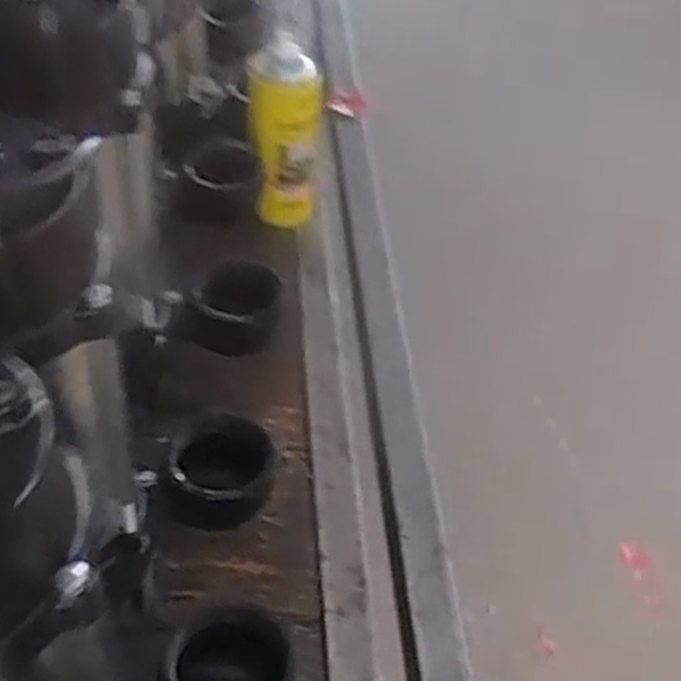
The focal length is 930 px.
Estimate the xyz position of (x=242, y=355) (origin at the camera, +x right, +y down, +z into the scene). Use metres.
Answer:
(-0.082, 0.013, 0.773)

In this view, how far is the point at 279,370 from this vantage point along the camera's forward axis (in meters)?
0.788

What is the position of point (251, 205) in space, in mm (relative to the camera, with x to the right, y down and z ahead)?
(-88, -132, 933)

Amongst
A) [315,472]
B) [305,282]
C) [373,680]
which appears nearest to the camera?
[373,680]

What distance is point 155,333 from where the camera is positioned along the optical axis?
2.305ft

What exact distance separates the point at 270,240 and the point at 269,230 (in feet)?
0.036

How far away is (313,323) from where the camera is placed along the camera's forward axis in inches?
34.44

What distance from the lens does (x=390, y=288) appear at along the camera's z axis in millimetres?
910

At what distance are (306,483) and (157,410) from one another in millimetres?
135

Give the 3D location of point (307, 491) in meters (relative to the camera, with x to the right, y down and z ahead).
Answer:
(-0.026, 0.119, 0.725)

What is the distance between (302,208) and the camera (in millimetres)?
965

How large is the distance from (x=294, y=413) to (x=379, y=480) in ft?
0.345

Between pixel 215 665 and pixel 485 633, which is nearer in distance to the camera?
pixel 215 665

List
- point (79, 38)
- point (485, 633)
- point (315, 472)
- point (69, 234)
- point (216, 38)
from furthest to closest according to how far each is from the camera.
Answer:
point (485, 633), point (216, 38), point (315, 472), point (79, 38), point (69, 234)

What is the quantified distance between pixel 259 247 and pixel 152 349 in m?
0.270

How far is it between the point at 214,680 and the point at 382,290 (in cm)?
46.0

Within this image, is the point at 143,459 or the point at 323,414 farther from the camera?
the point at 323,414

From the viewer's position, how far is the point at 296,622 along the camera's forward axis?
0.636 m

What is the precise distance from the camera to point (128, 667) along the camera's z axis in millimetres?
538

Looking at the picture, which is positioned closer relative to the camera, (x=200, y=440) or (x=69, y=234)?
(x=69, y=234)

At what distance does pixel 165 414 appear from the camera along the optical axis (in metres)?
0.747

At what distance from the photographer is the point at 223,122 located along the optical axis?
0.934 metres

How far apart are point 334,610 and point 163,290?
0.914 ft
